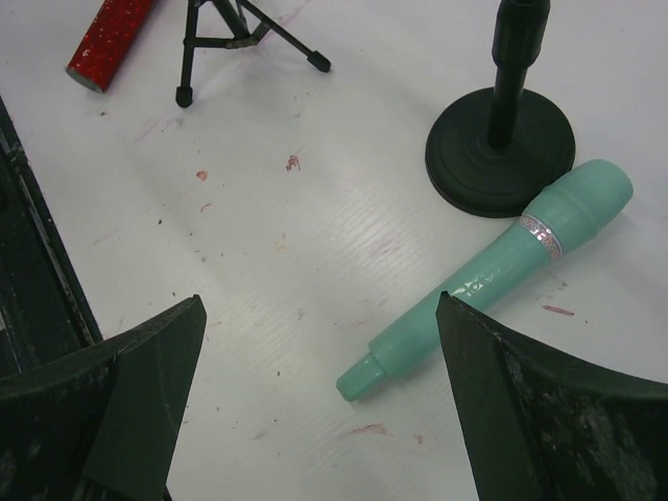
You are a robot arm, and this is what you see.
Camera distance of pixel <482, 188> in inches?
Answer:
The camera sees pixel <482, 188> at a depth of 12.0 inches.
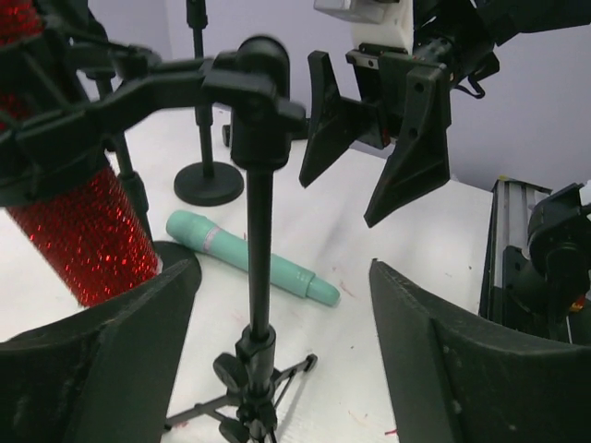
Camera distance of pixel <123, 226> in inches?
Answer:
The camera sees pixel <123, 226> at a depth of 5.9 inches.
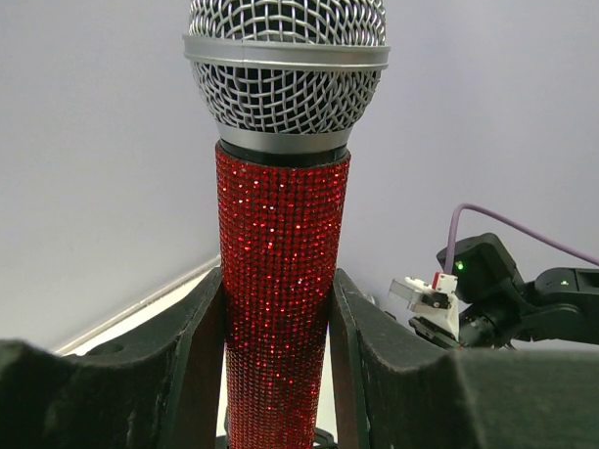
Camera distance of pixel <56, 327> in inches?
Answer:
The camera sees pixel <56, 327> at a depth of 24.0 inches.
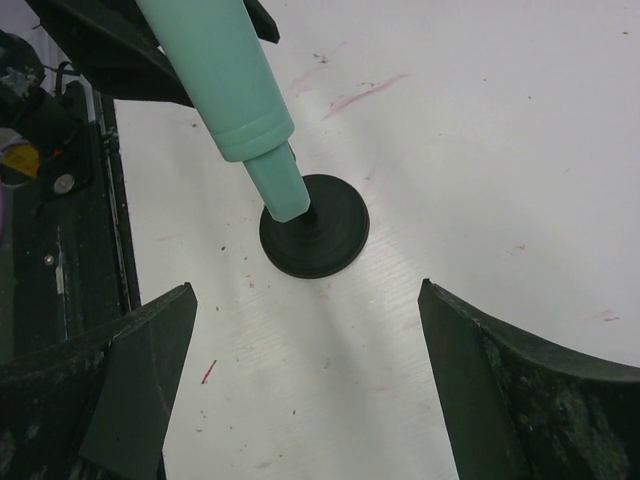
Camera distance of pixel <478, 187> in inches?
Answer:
The camera sees pixel <478, 187> at a depth of 14.8 inches.
